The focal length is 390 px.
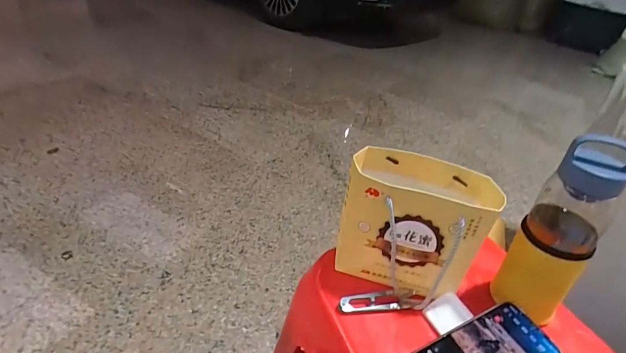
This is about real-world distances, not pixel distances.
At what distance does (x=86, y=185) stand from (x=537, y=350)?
128.9 cm

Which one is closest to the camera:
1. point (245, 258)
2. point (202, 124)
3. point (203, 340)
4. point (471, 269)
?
point (471, 269)

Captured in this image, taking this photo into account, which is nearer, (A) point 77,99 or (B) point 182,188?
(B) point 182,188

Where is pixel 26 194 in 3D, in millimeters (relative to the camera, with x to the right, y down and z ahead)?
(-829, 51, 1151)

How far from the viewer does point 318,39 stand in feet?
8.395

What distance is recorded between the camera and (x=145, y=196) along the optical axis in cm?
124.0

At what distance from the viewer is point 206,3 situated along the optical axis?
2.477 meters

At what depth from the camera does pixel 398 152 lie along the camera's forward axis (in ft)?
1.519

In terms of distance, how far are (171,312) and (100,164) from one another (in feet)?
2.137

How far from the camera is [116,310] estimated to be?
93.2 cm

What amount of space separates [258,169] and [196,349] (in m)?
0.710

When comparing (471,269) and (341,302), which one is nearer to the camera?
(341,302)

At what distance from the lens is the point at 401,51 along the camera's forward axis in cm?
264.6

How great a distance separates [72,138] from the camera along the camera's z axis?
1.370m

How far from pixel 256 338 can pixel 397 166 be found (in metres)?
0.647

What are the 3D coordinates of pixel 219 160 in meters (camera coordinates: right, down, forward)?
(-0.354, -0.063, 1.477)

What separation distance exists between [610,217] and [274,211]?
0.909 m

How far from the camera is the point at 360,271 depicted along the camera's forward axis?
1.562 feet

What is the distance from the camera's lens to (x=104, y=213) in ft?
3.881

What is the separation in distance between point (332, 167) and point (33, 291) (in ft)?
3.259

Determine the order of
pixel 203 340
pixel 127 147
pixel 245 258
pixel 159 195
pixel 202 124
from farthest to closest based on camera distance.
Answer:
pixel 202 124, pixel 127 147, pixel 159 195, pixel 245 258, pixel 203 340

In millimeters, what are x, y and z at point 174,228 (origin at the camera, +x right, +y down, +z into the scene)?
(-412, 155, 1170)

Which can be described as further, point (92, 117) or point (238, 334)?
point (92, 117)
